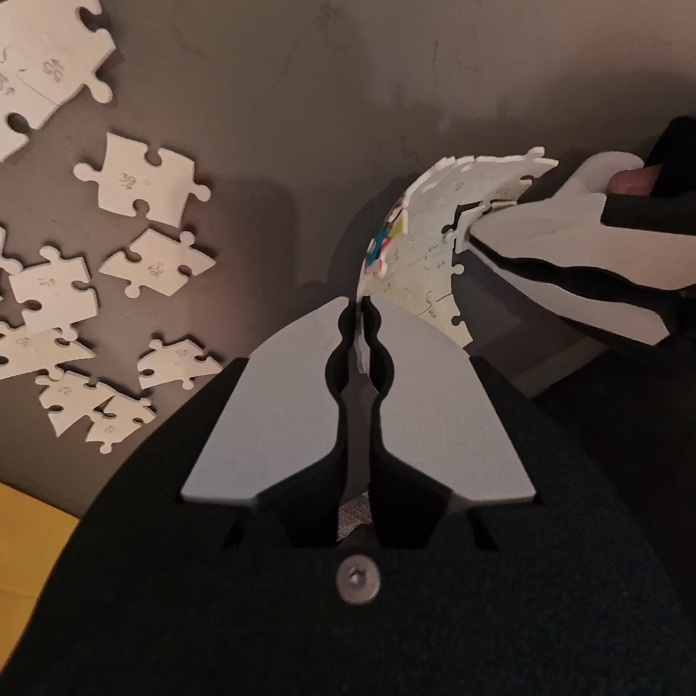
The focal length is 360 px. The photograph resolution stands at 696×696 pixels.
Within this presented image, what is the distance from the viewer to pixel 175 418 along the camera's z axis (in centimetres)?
8.0

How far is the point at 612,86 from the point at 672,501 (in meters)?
0.230

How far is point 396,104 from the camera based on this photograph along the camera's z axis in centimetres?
13.3

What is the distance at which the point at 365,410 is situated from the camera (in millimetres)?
251

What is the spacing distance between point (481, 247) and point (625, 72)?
9.1cm

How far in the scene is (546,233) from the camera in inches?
5.36

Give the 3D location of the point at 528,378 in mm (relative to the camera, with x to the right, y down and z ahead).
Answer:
(137, 22, 270)

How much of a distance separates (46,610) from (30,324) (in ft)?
0.468

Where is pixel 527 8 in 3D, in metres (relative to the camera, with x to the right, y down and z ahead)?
(0.065, -0.123, 0.121)

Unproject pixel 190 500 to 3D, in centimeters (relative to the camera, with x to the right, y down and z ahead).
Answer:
(-2.7, 2.6, 6.6)

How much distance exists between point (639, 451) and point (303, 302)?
0.773 ft

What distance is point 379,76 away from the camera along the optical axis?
126 millimetres

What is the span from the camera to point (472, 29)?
12.2 cm

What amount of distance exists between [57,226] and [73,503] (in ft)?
0.618

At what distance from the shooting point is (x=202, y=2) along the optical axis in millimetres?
105

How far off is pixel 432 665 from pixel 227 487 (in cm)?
4.1

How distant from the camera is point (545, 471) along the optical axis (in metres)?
0.067

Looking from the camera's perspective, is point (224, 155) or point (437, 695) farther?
point (224, 155)

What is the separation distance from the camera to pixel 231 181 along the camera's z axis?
0.458 feet
